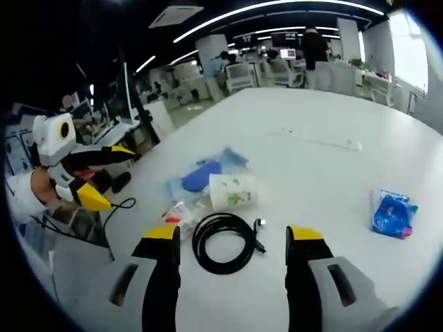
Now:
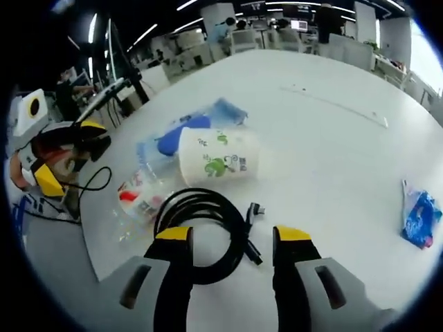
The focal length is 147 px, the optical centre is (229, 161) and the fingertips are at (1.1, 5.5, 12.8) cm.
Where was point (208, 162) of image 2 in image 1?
[229, 196]
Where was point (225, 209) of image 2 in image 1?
[239, 224]
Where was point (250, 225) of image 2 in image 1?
[256, 232]
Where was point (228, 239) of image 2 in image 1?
[243, 242]
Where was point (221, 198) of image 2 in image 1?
[236, 217]
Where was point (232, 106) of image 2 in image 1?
[237, 154]
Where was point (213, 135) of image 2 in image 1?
[230, 179]
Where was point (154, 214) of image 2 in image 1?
[192, 231]
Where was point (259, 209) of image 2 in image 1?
[261, 222]
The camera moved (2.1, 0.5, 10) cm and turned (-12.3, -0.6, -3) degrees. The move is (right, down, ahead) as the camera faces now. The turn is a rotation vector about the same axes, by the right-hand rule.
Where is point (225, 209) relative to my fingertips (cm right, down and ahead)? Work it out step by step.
In image 1: (239, 224)
Lens distortion: too large to triangulate
Depth: about 15.3 cm
Right of the camera: about -0.5 cm
Down from the camera: about 5.3 cm
From the fingertips = (right, down, depth) - fingertips = (-0.5, 5.3, 15.3) - (1.1, 5.5, 12.8) = (-1.6, -0.2, 2.5) cm
Between the fingers? no
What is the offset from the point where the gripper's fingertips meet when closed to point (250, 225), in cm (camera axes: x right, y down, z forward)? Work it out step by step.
In image 1: (256, 232)
Lens distortion: too large to triangulate
Depth: about 13.3 cm
Right of the camera: about 2.0 cm
Down from the camera: about 6.3 cm
From the fingertips = (right, down, depth) - fingertips = (2.0, 6.3, 13.3) - (1.1, 5.5, 12.8) = (0.9, 0.8, 0.5) cm
Between the fingers? maybe
